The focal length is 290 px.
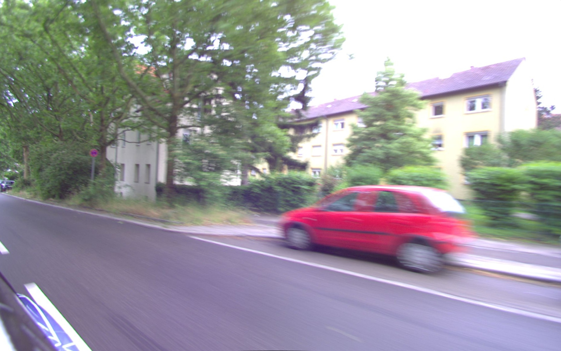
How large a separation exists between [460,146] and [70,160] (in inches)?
1092

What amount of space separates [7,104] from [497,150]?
147 ft

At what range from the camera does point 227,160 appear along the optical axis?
9612mm

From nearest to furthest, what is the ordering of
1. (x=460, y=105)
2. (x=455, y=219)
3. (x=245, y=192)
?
(x=455, y=219) < (x=245, y=192) < (x=460, y=105)

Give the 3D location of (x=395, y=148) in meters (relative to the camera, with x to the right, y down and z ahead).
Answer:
(5.60, -1.19, 13.66)

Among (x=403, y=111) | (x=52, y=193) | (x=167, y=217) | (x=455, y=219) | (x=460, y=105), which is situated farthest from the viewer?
(x=460, y=105)

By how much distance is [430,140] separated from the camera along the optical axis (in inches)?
611

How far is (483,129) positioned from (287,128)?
50.8 ft

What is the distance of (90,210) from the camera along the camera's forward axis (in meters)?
14.1

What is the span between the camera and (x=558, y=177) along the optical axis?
27.3ft

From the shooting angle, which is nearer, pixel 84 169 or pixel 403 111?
pixel 403 111

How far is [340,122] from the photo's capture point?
1314 inches

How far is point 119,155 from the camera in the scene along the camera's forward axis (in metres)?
28.4

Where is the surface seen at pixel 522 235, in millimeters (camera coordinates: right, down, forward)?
(7274, 1760, 8609)

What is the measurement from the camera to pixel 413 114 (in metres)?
15.5

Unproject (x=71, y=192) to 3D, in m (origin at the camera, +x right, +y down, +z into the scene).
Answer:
(-12.63, 1.11, 17.99)

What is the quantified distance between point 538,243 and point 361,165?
671 cm

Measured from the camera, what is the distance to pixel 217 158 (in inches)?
378

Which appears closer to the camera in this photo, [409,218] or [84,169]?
[409,218]

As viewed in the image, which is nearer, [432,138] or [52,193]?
[432,138]

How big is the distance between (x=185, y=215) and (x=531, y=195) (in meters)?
11.2

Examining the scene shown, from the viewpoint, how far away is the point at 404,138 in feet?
43.1

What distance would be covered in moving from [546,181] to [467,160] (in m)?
11.4
